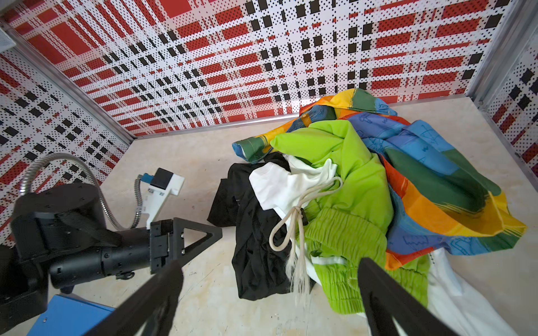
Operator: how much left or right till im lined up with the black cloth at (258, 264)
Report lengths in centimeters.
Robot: left by 2.0
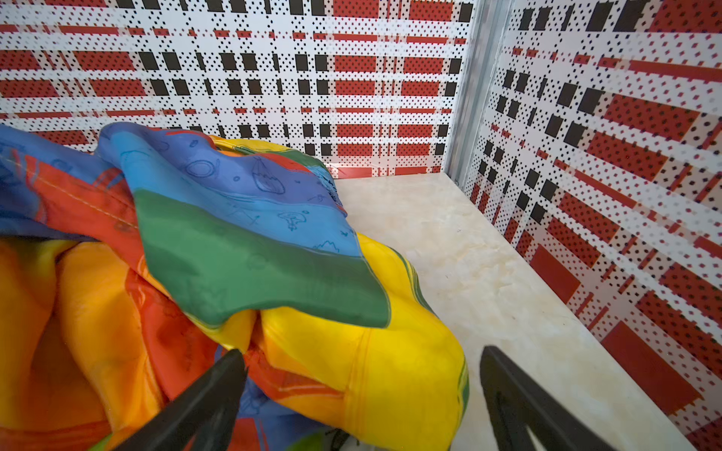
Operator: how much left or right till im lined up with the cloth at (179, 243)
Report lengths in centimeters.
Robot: left by 7.0
